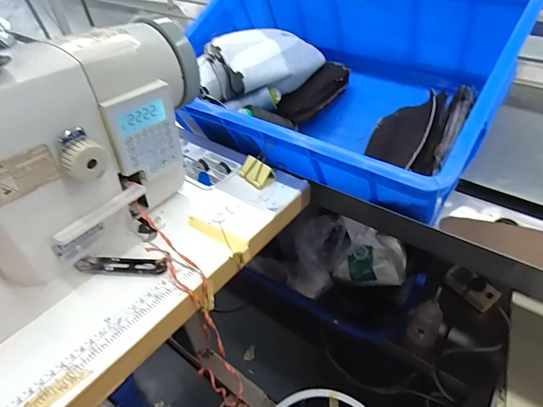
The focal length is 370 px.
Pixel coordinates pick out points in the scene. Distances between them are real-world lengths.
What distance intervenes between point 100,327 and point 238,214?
0.692 feet

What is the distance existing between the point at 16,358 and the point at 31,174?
176 millimetres

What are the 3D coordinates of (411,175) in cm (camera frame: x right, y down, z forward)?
(15.8, -3.2, 41.8)

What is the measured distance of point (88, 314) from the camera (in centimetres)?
38.2

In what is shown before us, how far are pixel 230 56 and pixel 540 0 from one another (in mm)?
449

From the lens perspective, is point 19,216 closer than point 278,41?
Yes

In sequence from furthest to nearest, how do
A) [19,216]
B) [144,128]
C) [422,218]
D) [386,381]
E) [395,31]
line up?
[386,381] > [395,31] > [422,218] > [144,128] > [19,216]

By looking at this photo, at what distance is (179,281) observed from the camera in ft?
1.352

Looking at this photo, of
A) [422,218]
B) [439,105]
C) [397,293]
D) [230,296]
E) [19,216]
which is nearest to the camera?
[19,216]

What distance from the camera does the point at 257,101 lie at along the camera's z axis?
661mm

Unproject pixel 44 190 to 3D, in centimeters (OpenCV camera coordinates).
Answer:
(-22.7, -1.3, 37.2)

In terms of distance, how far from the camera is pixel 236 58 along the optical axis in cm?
64.2

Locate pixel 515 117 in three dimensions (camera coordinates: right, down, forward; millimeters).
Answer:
(400, -140, 607)

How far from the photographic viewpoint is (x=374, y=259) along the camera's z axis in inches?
30.66

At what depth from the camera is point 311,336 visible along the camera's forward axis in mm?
1139

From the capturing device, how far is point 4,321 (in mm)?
385

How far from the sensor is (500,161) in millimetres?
607

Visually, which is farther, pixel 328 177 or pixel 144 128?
pixel 328 177

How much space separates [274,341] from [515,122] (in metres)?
0.877

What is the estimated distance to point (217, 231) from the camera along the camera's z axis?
1.563ft

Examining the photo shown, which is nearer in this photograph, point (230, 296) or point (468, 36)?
point (468, 36)

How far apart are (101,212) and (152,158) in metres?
0.087

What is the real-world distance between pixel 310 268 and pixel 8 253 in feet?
1.787
